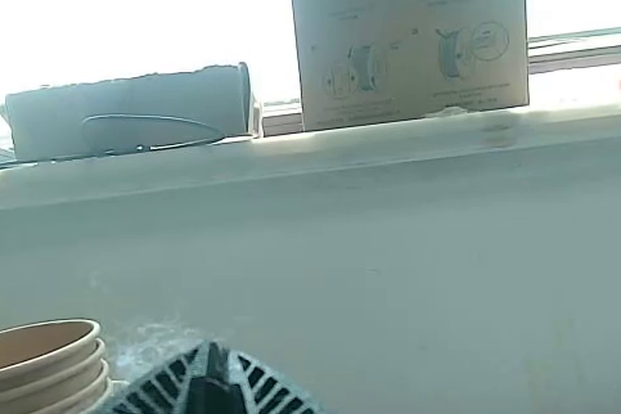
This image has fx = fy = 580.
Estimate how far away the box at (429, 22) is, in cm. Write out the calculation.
True size ≈ 18.0 cm
Endpoints: (296, 35), (526, 14)
Apparent size = √((526 − 296)² + (35 − 14)²) = 231 px
Distance = focal length × true size ÷ apparent size = 580 × 18.0 ÷ 231 = 45.2 cm
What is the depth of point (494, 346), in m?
0.477
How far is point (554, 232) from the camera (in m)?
0.466
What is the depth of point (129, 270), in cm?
47.7
